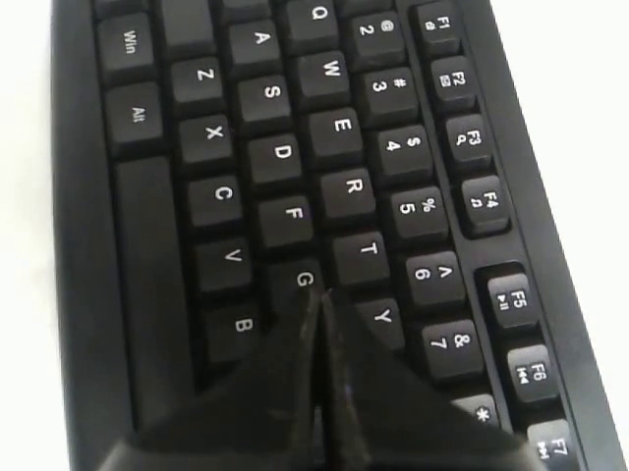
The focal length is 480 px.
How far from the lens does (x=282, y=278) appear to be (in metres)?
0.133

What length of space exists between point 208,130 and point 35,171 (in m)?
0.061

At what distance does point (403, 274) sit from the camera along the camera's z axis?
0.134 metres

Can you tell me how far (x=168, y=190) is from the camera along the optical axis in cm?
13.9

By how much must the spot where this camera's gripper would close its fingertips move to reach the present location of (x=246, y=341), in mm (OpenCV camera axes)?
(-20, 0, 10)

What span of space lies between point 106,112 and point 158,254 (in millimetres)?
47

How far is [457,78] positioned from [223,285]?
0.091 metres

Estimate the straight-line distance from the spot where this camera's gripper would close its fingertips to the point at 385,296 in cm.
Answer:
2.5

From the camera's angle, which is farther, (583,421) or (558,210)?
(558,210)

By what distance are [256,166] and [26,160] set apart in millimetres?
78

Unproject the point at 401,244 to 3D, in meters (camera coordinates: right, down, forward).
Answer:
(0.025, 0.008, 0.136)

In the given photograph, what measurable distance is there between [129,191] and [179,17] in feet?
0.185

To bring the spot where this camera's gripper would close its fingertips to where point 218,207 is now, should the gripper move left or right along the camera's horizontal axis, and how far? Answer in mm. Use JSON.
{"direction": "left", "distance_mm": 29}

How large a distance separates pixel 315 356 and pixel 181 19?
11.1 centimetres

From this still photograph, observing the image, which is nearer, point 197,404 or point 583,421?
point 197,404

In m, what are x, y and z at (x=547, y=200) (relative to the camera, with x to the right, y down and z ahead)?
(0.068, -0.004, 0.141)

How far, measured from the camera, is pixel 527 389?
126 millimetres

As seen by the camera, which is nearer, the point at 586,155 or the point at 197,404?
the point at 197,404

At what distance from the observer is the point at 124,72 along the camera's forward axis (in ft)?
0.483

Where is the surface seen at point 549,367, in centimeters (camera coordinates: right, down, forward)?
(6.2, 4.0, 12.8)

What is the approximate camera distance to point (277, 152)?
5.54 inches

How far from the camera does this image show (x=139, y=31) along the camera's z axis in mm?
149

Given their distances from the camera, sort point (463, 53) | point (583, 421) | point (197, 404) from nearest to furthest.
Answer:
point (197, 404), point (583, 421), point (463, 53)

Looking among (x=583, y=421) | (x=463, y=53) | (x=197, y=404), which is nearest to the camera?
(x=197, y=404)

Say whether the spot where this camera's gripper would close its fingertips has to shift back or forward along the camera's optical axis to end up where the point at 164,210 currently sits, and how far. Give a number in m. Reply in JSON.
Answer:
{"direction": "forward", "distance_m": 0.018}

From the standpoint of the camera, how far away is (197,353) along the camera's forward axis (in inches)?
5.12

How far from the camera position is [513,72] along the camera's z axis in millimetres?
165
